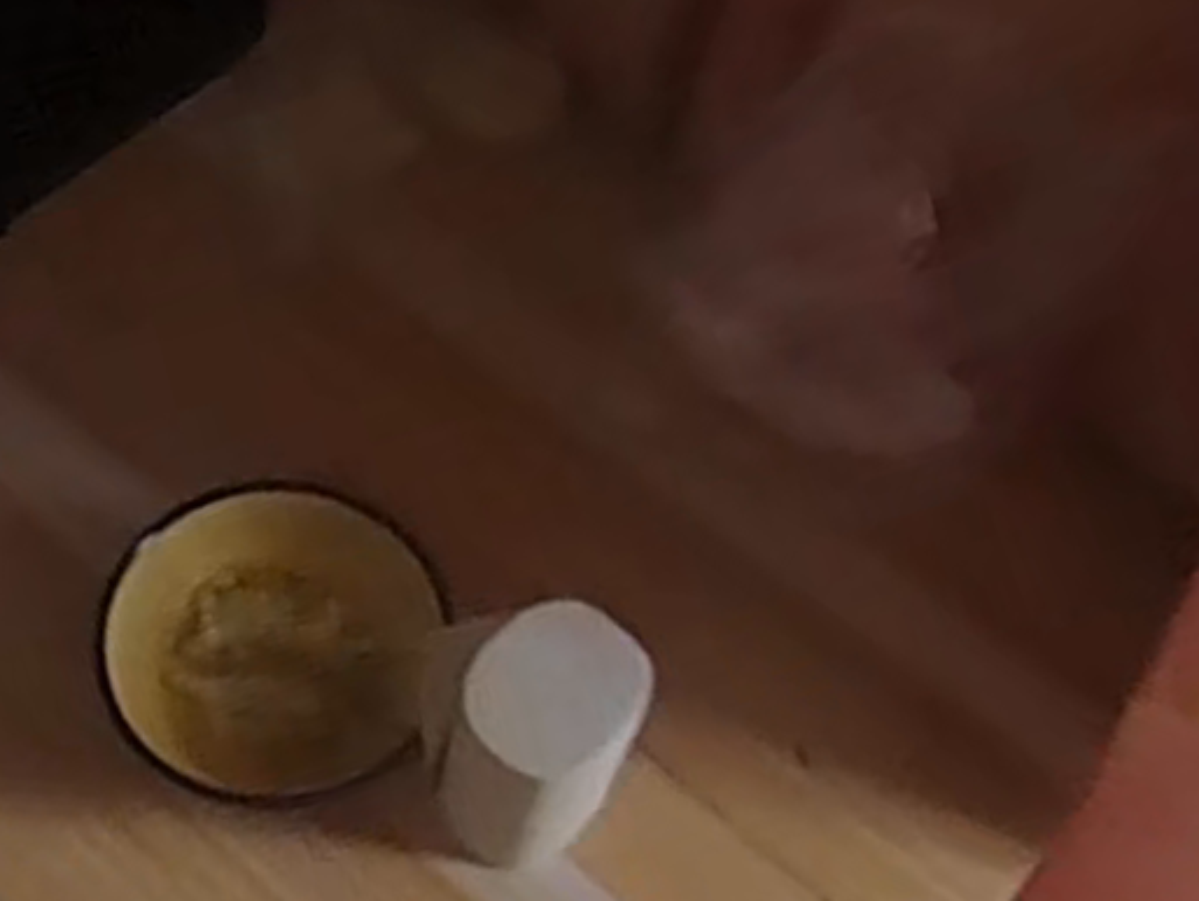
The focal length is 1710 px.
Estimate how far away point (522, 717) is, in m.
0.790
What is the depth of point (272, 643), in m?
0.847
